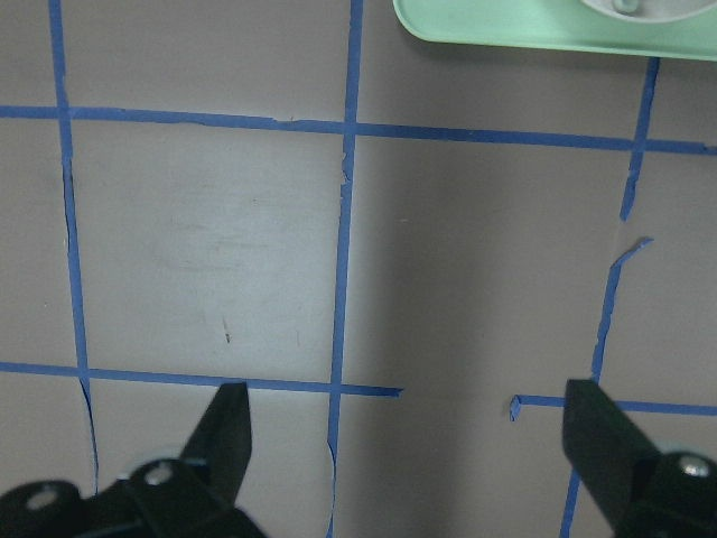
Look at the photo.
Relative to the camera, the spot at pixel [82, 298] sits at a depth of 468 millimeters.
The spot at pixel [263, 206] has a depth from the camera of 444 millimeters.
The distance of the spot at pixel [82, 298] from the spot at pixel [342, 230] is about 242 millimeters.
